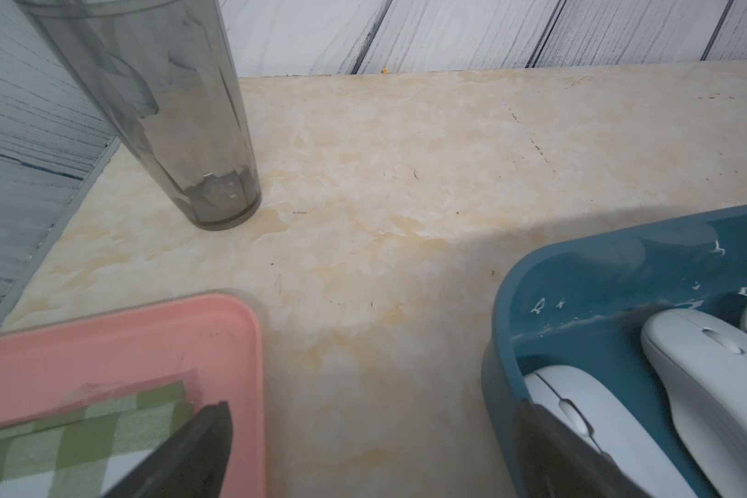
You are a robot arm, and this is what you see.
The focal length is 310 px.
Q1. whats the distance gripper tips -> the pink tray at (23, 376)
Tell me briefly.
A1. Something like 19.7 cm.

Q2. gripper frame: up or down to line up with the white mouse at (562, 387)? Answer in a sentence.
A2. It's down in the gripper's frame.

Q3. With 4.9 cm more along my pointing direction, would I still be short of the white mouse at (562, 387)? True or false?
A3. false

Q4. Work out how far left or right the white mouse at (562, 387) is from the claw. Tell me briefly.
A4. 9.4 cm to the right or so.

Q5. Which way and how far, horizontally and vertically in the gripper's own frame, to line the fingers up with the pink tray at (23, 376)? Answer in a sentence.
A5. Go 18.3 cm to the left and 5.1 cm down.

